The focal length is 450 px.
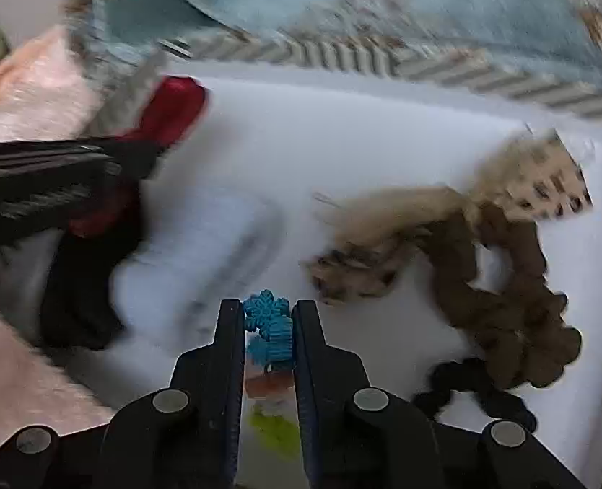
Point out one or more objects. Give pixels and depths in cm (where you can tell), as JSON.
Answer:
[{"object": "white clip", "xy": [233, 246], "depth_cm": 19.4}, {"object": "black hair tie", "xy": [471, 383]}, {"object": "brown scrunchie", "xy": [507, 296], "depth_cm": 16.3}]

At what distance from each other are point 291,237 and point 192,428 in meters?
0.15

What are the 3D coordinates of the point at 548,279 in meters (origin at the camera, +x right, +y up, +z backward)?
(0.113, -0.018, -0.180)

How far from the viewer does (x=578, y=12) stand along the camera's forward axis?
0.642 ft

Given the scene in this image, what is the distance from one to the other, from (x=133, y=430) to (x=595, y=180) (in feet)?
0.76

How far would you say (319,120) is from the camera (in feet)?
0.86

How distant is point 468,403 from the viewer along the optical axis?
16.1cm

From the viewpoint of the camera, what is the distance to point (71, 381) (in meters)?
0.20

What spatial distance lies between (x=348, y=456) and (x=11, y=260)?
0.25 m

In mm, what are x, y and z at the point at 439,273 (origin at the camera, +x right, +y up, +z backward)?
(56, -12, -173)

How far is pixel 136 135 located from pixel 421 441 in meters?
0.19

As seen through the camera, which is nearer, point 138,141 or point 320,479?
point 320,479

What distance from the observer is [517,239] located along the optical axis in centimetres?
17.2

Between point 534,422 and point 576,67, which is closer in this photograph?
point 534,422

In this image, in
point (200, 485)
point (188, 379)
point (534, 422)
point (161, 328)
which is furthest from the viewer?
point (161, 328)

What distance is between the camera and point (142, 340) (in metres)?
0.21

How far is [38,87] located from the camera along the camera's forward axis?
38.4cm

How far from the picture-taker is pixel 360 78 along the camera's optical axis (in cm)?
25.5
